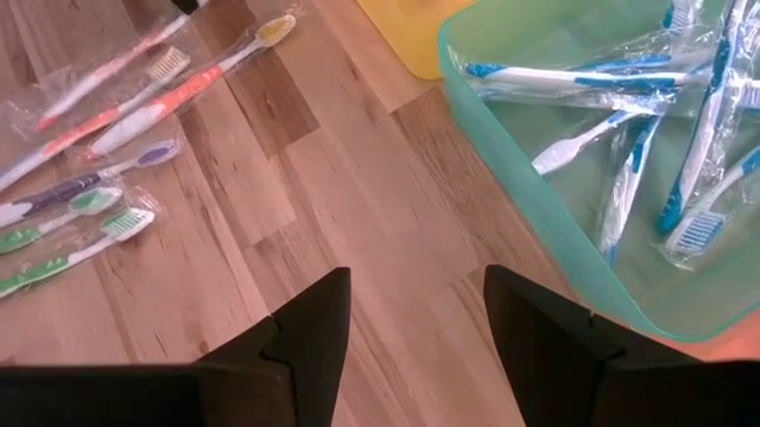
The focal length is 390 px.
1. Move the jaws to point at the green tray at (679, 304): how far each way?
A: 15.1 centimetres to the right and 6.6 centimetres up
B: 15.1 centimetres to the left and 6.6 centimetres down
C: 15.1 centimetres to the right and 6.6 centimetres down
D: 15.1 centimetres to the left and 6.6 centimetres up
C
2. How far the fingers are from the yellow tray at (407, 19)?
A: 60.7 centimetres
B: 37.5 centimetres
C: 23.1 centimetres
C
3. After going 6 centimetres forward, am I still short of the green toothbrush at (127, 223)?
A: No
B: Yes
B
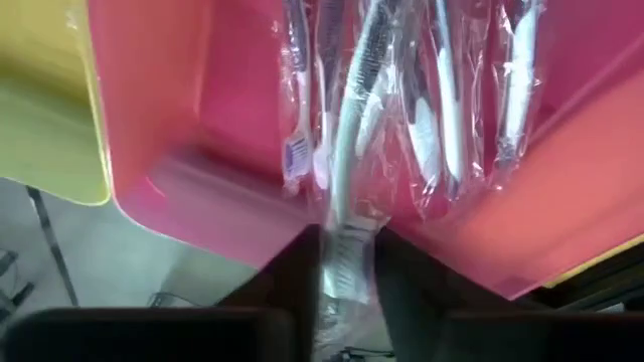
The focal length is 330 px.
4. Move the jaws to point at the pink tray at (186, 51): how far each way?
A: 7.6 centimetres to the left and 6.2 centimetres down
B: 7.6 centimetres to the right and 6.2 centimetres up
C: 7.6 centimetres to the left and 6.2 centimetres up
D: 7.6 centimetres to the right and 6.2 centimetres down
C
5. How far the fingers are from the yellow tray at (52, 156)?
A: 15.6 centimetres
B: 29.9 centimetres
A
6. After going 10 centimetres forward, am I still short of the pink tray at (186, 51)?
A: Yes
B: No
B
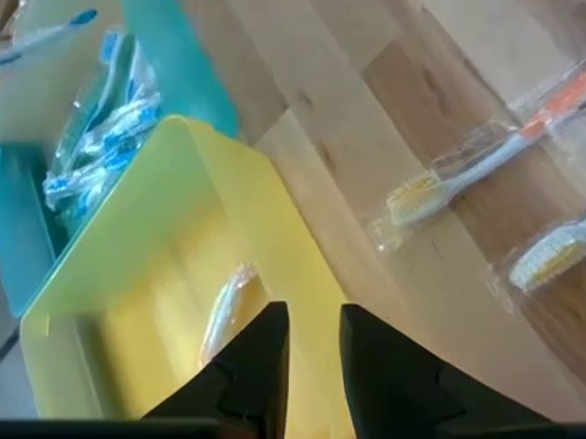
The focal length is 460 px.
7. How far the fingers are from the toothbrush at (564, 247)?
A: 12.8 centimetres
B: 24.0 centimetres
A
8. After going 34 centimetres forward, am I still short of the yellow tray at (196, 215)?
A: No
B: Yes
A
